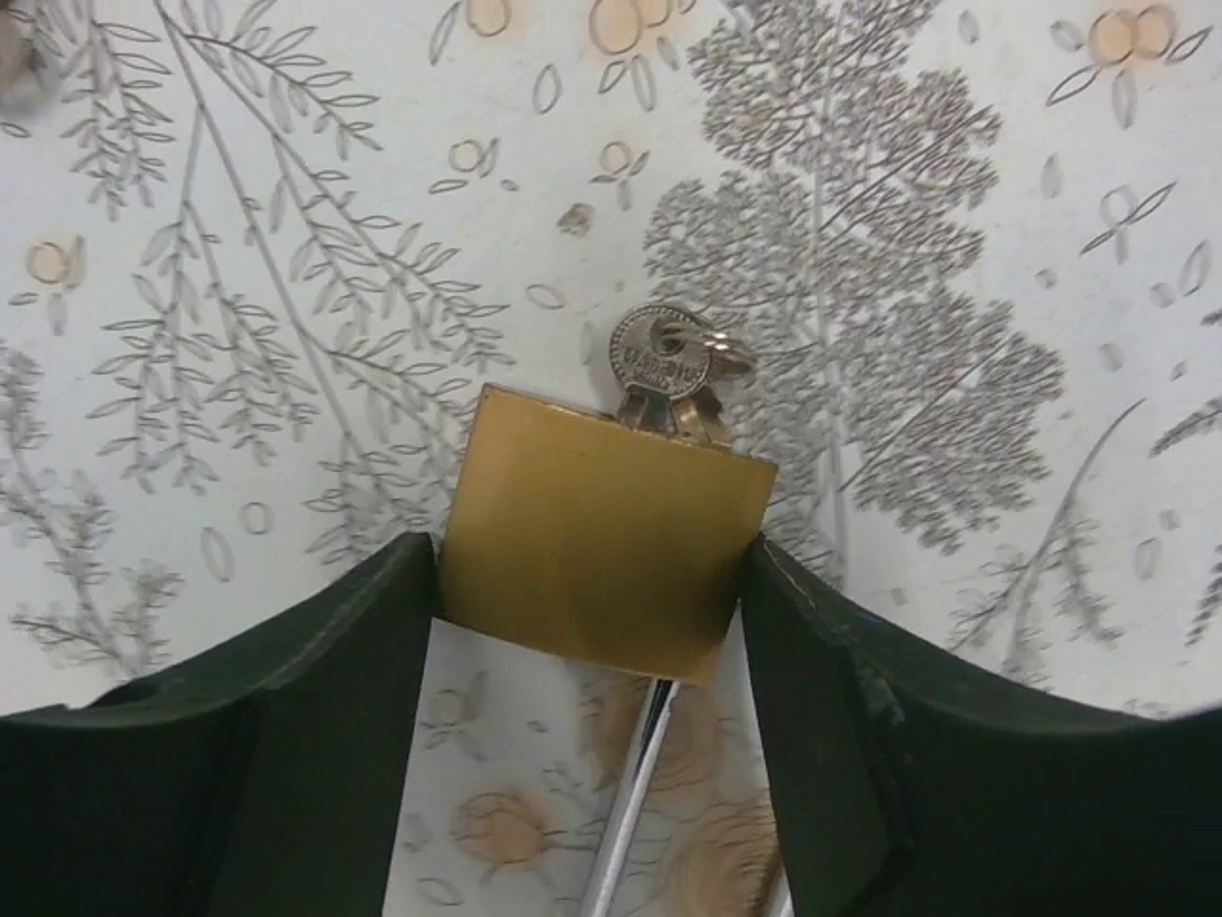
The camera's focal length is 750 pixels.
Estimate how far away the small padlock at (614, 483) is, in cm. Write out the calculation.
True span ≈ 6.9 cm
Edges: (569, 656), (662, 307)
Span in pixels = √((662 − 569)² + (656 − 307)²) = 361 px
Depth = focal length × true span / span in pixels = 750 × 6.9 / 361 = 14.3 cm
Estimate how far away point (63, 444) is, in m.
0.146
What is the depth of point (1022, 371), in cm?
15.1
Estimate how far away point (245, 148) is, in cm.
14.0
